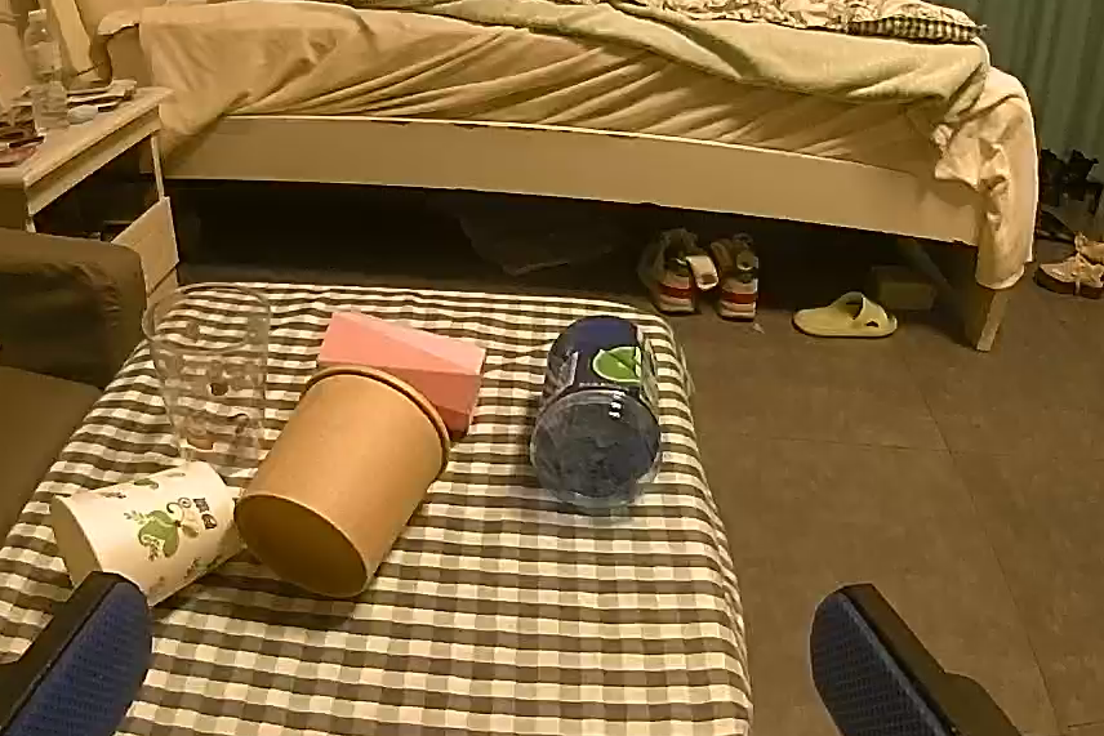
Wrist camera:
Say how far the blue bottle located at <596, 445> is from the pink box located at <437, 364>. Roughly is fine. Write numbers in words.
eleven centimetres
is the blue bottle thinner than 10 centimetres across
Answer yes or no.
yes
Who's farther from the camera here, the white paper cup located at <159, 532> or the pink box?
the pink box
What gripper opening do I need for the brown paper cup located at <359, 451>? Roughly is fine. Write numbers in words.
seven centimetres
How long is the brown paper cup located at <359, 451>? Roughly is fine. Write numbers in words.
twelve centimetres
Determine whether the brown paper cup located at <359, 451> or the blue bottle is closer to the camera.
the brown paper cup
